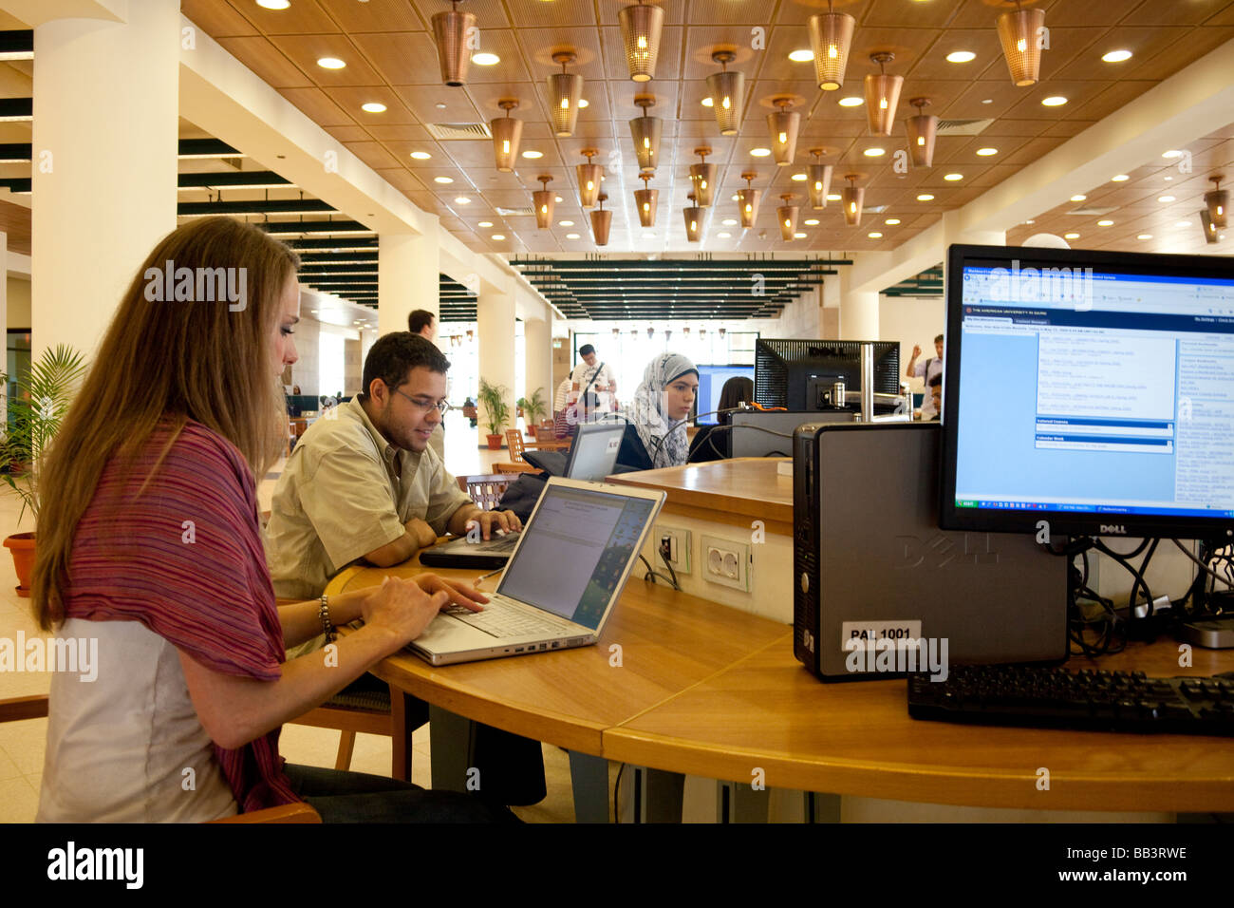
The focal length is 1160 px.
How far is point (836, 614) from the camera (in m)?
1.528
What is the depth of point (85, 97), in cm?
429.8
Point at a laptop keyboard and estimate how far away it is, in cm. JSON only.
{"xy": [506, 621], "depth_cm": 177.6}
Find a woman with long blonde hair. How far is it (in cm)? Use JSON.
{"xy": [196, 558], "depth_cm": 138.6}
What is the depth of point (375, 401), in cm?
261.7
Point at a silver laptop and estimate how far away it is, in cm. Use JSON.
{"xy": [551, 576], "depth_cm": 185.3}
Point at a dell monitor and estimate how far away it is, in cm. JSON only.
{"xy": [821, 372], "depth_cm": 379.3}
